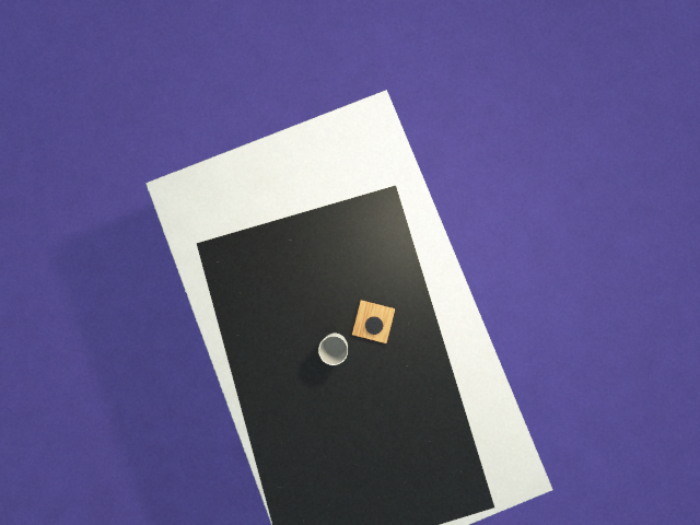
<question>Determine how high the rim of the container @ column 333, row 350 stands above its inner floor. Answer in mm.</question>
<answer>82 mm.</answer>
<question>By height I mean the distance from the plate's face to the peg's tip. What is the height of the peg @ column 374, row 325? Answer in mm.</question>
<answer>7 mm.</answer>
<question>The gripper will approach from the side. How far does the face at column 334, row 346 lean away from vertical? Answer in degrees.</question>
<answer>90 deg.</answer>
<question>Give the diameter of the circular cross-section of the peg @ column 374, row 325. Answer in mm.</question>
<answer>36 mm.</answer>
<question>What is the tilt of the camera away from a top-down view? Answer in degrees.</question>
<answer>4 deg.</answer>
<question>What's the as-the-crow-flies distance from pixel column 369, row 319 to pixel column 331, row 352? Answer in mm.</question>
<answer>102 mm.</answer>
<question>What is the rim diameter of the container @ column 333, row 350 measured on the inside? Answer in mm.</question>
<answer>51 mm.</answer>
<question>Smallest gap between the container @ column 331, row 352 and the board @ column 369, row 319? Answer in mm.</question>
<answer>16 mm.</answer>
